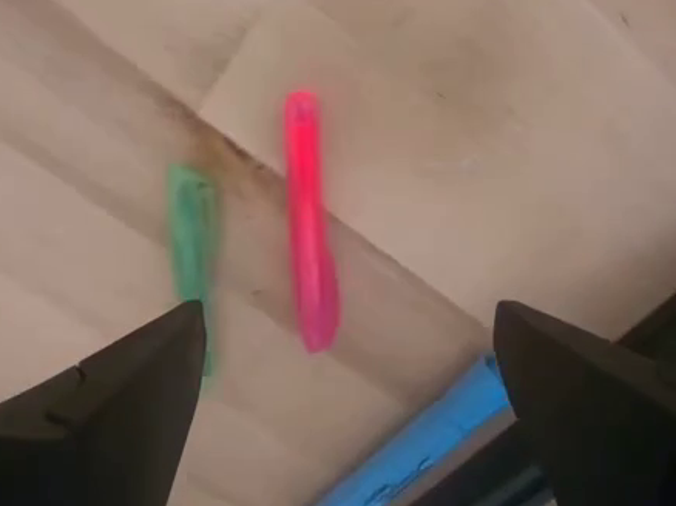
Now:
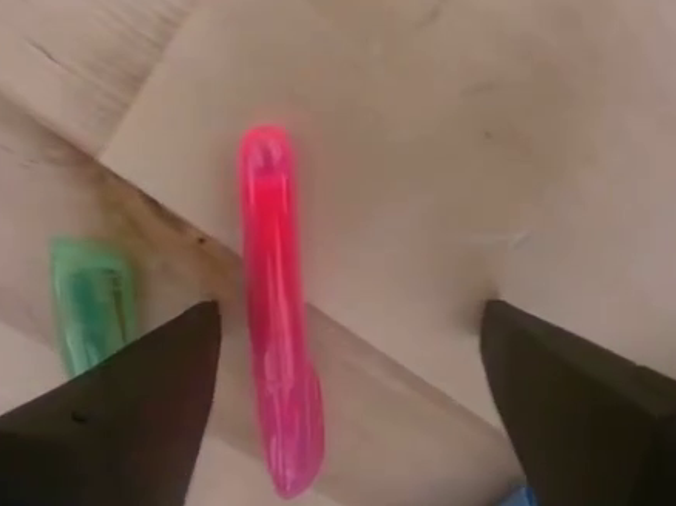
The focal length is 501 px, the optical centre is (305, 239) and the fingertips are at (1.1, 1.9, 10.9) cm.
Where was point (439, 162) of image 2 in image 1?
[411, 114]
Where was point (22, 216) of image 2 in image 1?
[148, 152]
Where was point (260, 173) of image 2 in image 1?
[296, 120]
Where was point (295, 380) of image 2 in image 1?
[321, 259]
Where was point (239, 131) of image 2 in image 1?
[285, 94]
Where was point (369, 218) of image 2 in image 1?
[368, 152]
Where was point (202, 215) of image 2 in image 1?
[262, 150]
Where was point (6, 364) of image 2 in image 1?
[132, 261]
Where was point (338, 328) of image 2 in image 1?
[351, 231]
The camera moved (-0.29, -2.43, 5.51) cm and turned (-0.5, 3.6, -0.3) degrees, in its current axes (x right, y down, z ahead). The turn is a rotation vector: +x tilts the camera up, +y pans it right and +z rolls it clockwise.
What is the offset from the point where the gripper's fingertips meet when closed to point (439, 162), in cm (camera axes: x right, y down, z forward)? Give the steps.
In image 1: (411, 114)
Lens distortion: small
Corrected for the turn = (411, 114) rotated by (0.5, -3.6, 0.3) degrees = (379, 111)
Disparity in x = 379 - 439 = -60 px
Pixels from centre = 379 - 305 = 74 px
Depth = (focal length × move right - pixels from centre × move ahead) / disparity = (501 × (-0.29) - 74 × 5.51) / (-60) = (-145.29 - 407.74) / (-60) = -553.03 / (-60) = 9.2 cm
Right of the camera = (x - centre x) × depth / focal length = (439 - 305) × 9.2 / 501 = 2.5 cm
Down from the camera = (y - centre y) × depth / focal length = (162 - 239) × 9.2 / 501 = -1.4 cm
Offset = (right, down, depth) - fingertips = (2.5, -1.4, 9.2) - (1.1, 1.9, 10.9) = (1.4, -3.3, -1.7) cm
Between the fingers? no
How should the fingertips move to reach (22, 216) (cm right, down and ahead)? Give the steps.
In image 1: (148, 152)
Lens distortion: small
Corrected for the turn = (148, 152) rotated by (0.5, -3.6, 0.3) degrees = (113, 145)
Disparity in x = 113 - 22 = 91 px
Pixels from centre = 113 - 305 = -192 px
Depth = (focal length × move right - pixels from centre × move ahead) / disparity = (501 × (-0.29) - (-192) × 5.51) / 91 = (-145.29 - (-1057.92)) / 91 = 912.63 / 91 = 10.0 cm
Right of the camera = (x - centre x) × depth / focal length = (22 - 305) × 10.0 / 501 = -5.6 cm
Down from the camera = (y - centre y) × depth / focal length = (216 - 239) × 10.0 / 501 = -0.5 cm
Offset = (right, down, depth) - fingertips = (-5.6, -0.5, 10.0) - (1.1, 1.9, 10.9) = (-6.7, -2.4, -0.9) cm
Between the fingers? no
